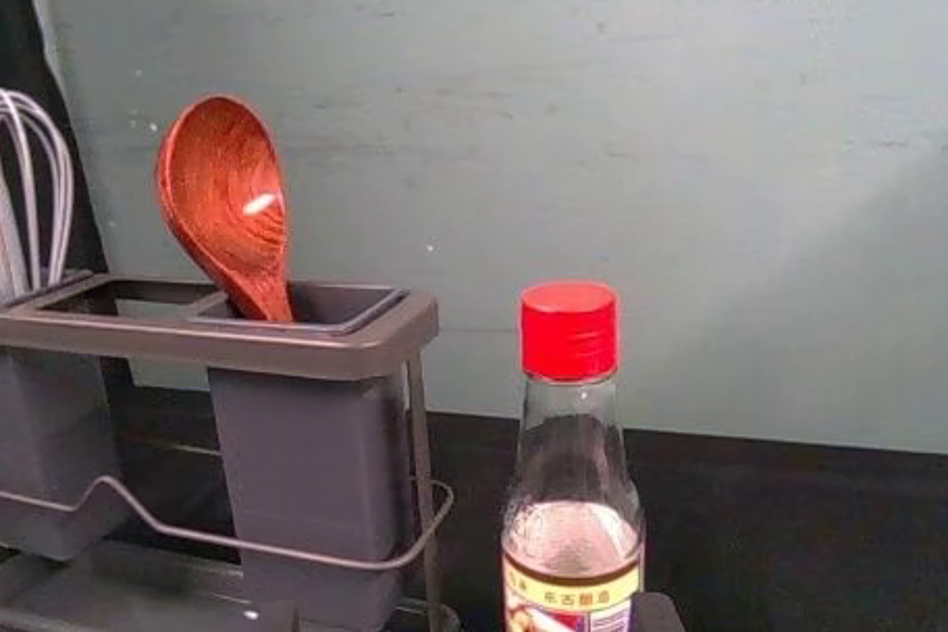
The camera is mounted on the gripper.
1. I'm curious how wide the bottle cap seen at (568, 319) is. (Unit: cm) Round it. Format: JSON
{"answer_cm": 3}
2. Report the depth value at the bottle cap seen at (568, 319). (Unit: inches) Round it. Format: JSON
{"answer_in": 9}
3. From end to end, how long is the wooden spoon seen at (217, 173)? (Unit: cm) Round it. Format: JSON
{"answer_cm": 7}
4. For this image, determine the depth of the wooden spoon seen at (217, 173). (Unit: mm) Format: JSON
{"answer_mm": 297}
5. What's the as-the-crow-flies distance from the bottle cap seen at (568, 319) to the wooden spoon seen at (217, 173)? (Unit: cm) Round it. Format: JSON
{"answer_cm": 14}
